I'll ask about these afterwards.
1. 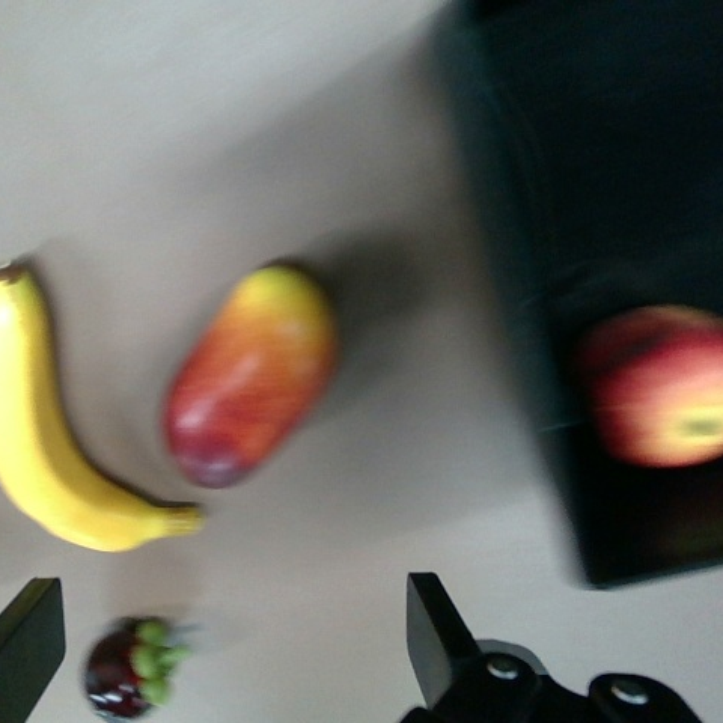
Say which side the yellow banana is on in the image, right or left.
left
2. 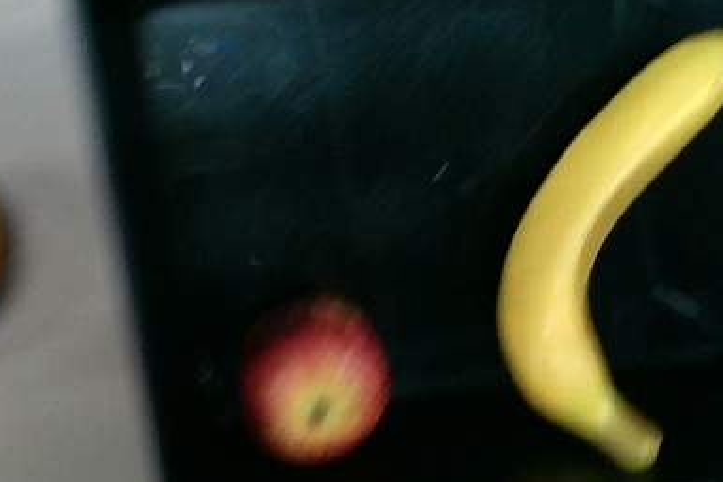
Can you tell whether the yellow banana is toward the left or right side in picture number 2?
right
